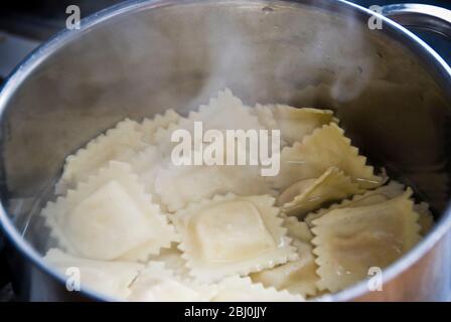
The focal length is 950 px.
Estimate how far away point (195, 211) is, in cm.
44.1
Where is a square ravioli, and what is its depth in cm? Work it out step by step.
Position in the image: (110, 217)
Opposite edges: (43, 209), (173, 227)
Apparent size = √((173 - 43)² + (227 - 209)²) = 131 px
Physical size ≈ 6.0 cm
Depth = focal length × physical size / apparent size = 950 × 6.0 / 131 = 43.5 cm
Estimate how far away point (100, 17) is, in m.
0.43
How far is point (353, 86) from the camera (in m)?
0.46
